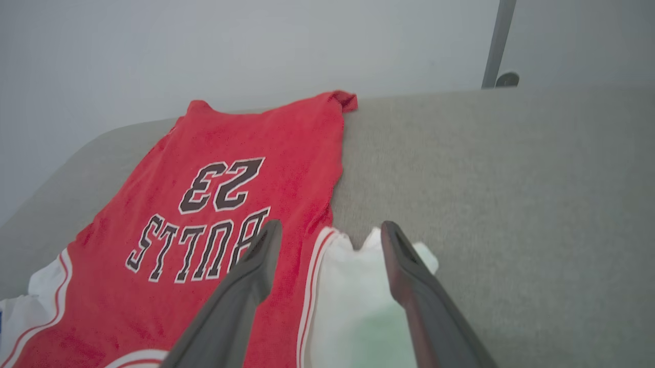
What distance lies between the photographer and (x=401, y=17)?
1.470 ft

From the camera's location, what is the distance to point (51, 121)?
0.831m

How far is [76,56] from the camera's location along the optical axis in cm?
61.7

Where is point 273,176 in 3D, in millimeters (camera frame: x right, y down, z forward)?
(-61, -8, 289)

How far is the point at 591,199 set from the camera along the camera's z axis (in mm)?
199

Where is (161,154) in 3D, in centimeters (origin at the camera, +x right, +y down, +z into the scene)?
(-24.0, -4.2, 36.4)

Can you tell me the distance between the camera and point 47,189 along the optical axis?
43.8cm

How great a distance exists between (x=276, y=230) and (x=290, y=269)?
114 millimetres

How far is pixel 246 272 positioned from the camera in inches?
3.17

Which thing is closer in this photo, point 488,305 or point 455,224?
point 488,305

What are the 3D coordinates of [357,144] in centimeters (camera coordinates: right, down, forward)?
(3.6, -4.5, 29.5)

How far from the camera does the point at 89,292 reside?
0.834 ft

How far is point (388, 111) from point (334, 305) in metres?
0.253

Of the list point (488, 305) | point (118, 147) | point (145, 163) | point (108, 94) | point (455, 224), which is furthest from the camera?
point (108, 94)

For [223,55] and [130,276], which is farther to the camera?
[223,55]

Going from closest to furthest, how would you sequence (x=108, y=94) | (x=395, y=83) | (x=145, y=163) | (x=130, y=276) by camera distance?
(x=130, y=276) < (x=145, y=163) < (x=395, y=83) < (x=108, y=94)

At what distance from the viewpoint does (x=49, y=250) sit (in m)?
0.312

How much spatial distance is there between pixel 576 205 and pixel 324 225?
0.683ft

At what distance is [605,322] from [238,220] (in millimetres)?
293

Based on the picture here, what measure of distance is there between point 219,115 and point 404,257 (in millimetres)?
402

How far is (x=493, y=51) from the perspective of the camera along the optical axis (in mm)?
473

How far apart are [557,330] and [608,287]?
0.050 metres

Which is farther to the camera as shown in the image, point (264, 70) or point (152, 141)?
point (264, 70)
